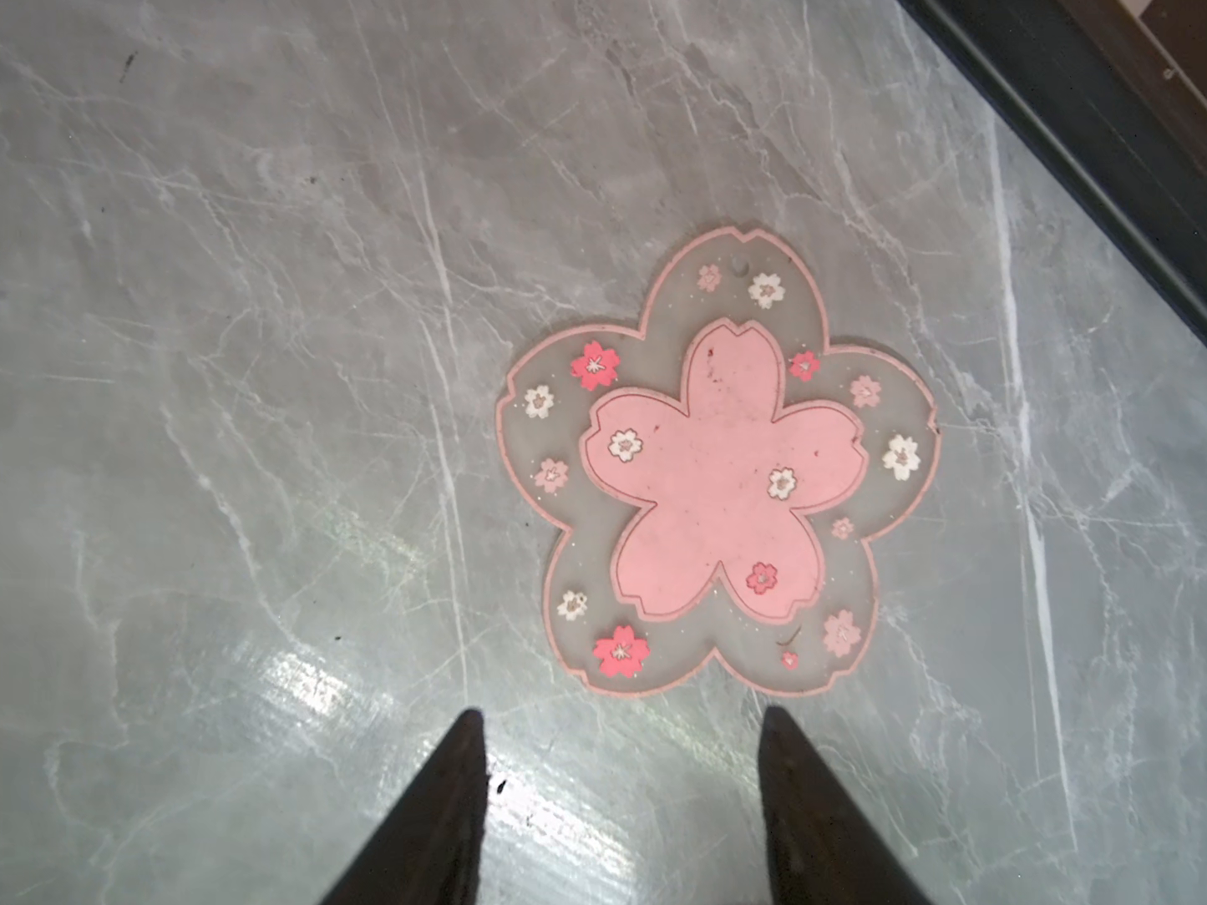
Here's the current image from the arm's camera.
(1) Planning a pinch grasp on the flower coaster @ 717,467: how wide is it (centimetres)? Answer in JSON.
Solution: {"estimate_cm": 15.0}
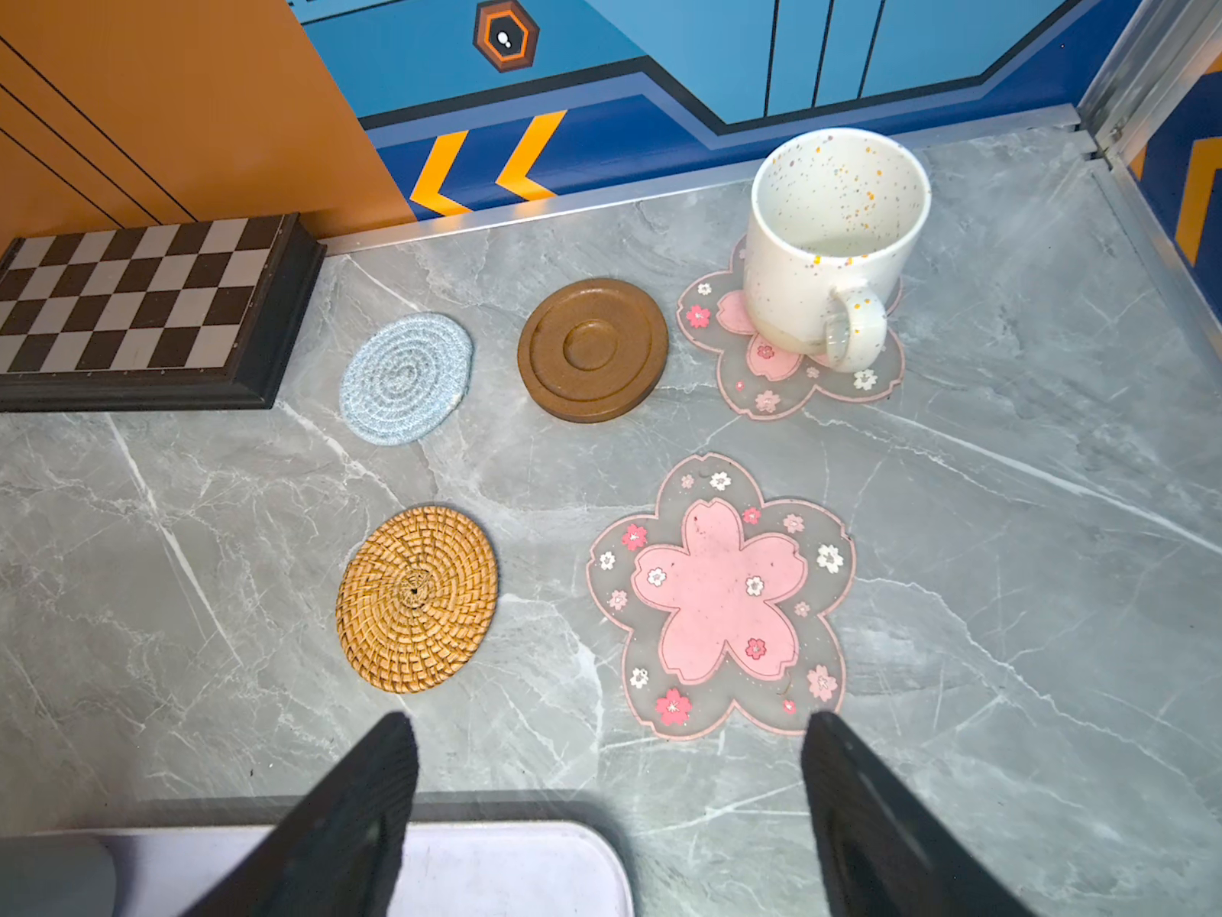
(2) Planning a pinch grasp on the brown disc @ 593,350: how wide is it (centimetres)? Answer in JSON.
Solution: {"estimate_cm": 10.9}
